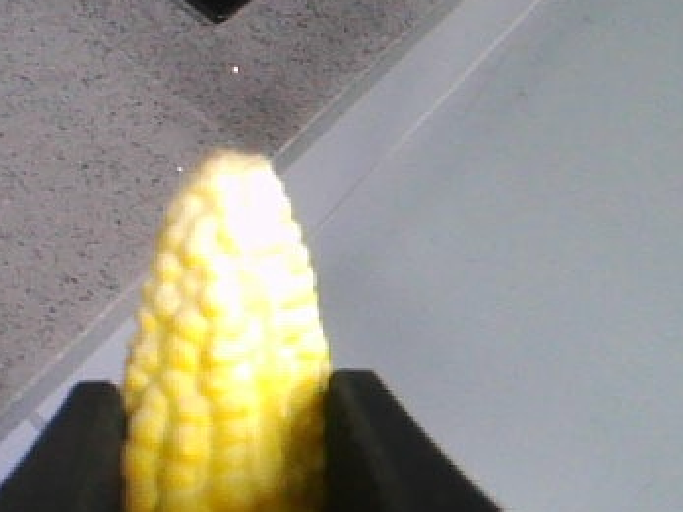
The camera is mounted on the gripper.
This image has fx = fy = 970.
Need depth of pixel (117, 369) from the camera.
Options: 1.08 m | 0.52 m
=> 0.52 m
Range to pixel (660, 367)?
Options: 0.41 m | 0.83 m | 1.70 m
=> 1.70 m
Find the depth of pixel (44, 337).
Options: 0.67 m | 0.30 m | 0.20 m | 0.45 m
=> 0.45 m
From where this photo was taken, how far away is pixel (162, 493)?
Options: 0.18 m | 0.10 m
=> 0.10 m
